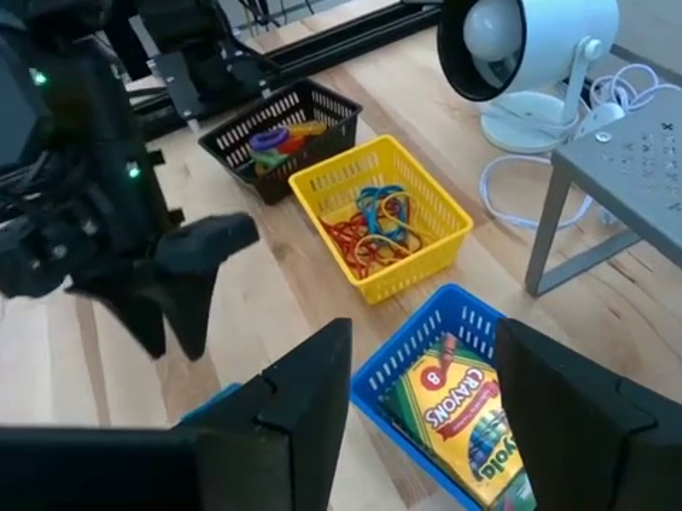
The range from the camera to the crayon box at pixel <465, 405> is 0.303 metres.
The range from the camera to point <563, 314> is 0.368 metres.
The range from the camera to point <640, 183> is 0.242 metres.
